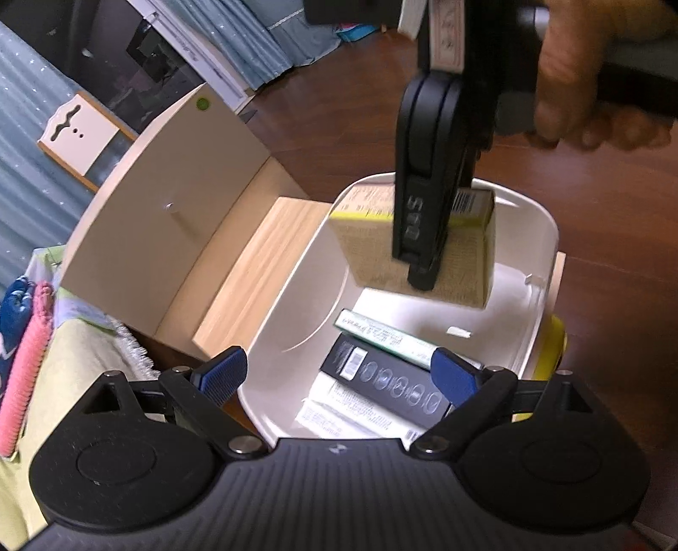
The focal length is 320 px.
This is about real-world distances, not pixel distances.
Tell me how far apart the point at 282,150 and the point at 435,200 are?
130.8cm

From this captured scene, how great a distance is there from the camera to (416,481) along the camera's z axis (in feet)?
0.163

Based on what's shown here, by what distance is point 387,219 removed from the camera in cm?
19.1

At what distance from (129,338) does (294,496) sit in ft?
3.158

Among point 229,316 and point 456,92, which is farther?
point 229,316

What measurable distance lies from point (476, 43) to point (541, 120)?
41mm

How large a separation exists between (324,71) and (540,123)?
1930 mm

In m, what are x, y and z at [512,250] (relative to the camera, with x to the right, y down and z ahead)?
(0.186, -0.027, 0.308)

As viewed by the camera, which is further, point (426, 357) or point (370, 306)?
point (370, 306)

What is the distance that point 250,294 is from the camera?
0.509 meters

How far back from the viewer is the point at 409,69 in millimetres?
1148

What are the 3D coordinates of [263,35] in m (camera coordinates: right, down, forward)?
(-0.532, -1.677, 1.736)

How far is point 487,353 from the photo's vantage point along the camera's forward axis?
302 millimetres

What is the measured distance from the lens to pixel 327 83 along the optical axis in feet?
4.856

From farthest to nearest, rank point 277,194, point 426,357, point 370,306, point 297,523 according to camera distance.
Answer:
point 277,194
point 370,306
point 426,357
point 297,523

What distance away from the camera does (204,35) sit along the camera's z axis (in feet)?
5.434

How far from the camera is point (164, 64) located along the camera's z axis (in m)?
1.979

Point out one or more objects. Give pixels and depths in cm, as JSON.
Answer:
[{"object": "green-edged white box", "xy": [390, 340], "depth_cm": 27.0}, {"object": "cream cabinet", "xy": [160, 191], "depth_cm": 42.9}, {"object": "black box", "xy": [381, 378], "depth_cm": 26.3}, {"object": "tan medicine box", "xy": [373, 246], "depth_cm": 21.0}, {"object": "white plastic bin", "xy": [539, 238], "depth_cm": 25.5}]
